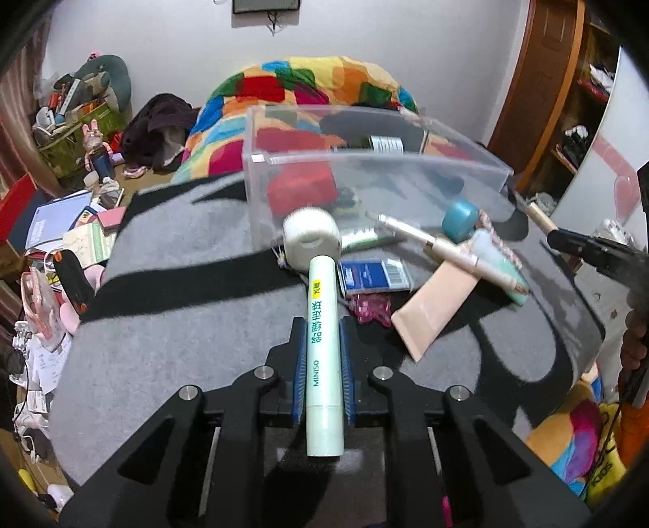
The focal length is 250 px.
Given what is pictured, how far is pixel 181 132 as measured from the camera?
682 millimetres

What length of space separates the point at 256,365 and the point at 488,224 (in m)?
0.240

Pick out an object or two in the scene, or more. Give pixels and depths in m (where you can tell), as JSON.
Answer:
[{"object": "red box", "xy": [302, 190], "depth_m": 0.163}, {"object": "white tape roll", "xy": [311, 238], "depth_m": 0.155}, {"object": "pen", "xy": [446, 252], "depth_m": 0.168}, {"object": "blue card", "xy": [373, 275], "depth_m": 0.168}, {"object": "peach tube", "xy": [434, 308], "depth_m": 0.142}, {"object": "clear plastic bin", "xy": [365, 178]}]

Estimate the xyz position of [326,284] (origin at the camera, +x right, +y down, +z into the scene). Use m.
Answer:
(0.001, 0.011, 0.131)

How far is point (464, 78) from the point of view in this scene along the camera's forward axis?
4.662 ft

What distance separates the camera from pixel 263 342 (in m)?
0.135

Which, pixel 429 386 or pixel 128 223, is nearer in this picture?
pixel 429 386

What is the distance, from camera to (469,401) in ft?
0.191

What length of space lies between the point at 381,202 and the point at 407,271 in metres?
0.058

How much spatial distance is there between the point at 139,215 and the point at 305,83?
2.472ft

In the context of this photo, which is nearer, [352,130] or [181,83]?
[352,130]

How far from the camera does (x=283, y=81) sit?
659 millimetres

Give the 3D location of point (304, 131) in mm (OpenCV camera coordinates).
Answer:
(-25, -159, 275)

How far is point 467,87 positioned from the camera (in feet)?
4.928

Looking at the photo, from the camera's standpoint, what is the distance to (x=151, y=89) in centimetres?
105.4

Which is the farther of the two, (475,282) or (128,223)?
(128,223)

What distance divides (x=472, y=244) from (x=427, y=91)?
81.21 inches

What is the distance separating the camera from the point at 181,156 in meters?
0.718
